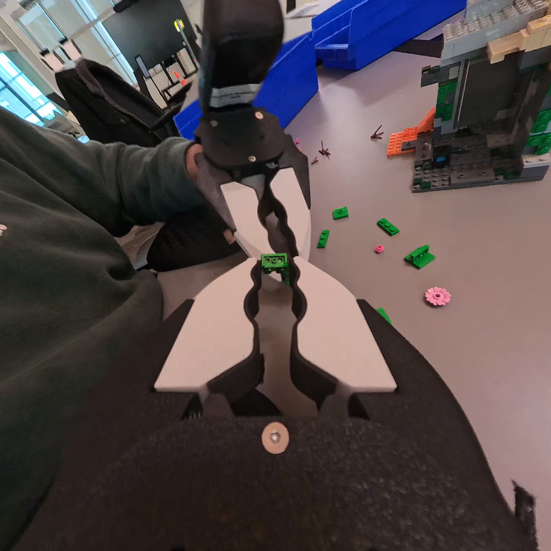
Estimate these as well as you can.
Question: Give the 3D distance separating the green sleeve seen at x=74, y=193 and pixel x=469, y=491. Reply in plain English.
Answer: The direct distance between the green sleeve seen at x=74, y=193 and pixel x=469, y=491 works out to 427 millimeters.

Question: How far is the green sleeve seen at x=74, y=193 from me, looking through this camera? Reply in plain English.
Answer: The z-distance from the camera to the green sleeve seen at x=74, y=193 is 306 millimeters.

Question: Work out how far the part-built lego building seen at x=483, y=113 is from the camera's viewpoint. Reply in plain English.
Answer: The distance between the lens and the part-built lego building seen at x=483, y=113 is 250 millimeters.

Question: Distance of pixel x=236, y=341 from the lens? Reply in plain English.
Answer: The range from the camera to pixel x=236, y=341 is 76 millimeters.

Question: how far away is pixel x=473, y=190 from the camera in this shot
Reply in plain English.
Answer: From where the picture was taken, pixel x=473, y=190 is about 220 millimeters away.

